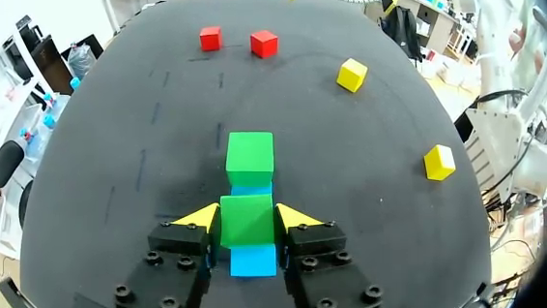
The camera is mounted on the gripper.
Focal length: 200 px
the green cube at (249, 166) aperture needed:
30 mm
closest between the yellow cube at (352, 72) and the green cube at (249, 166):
the green cube
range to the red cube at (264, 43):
277 mm
